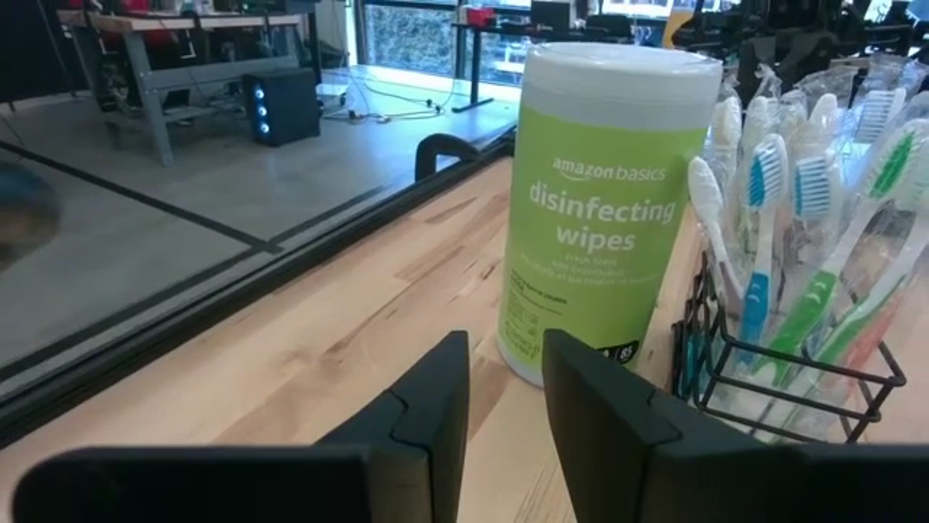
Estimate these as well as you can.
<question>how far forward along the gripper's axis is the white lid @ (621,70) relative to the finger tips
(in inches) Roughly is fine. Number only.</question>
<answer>6</answer>
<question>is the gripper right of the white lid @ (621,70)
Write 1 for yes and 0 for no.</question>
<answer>0</answer>
